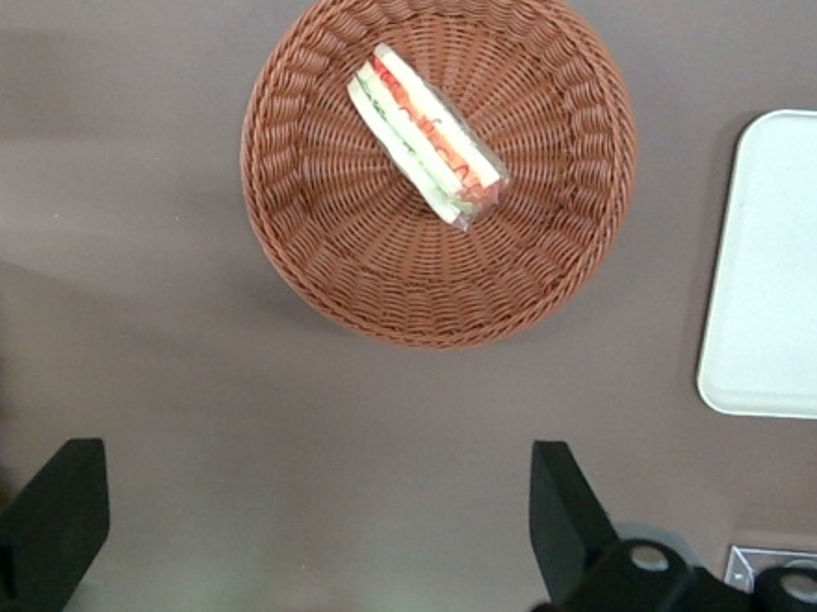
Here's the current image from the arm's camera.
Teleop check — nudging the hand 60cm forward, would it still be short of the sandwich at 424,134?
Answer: No
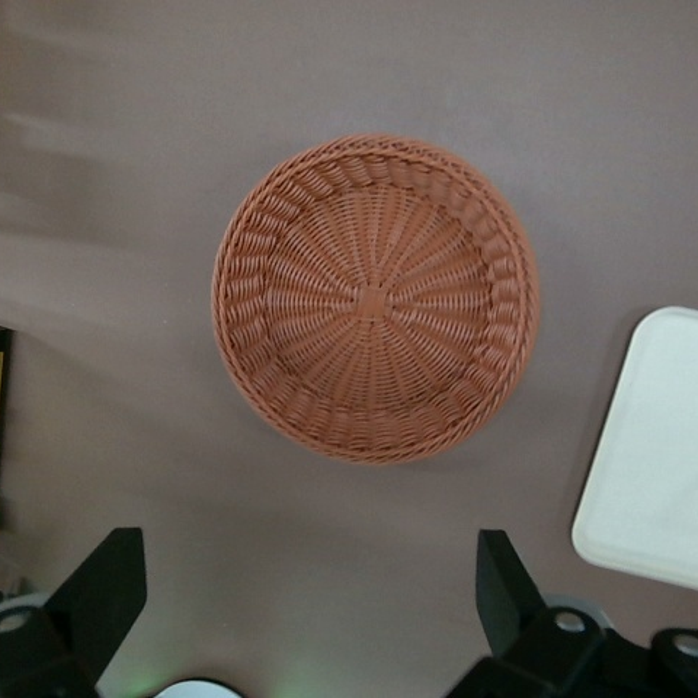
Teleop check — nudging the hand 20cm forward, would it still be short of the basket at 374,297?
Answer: Yes
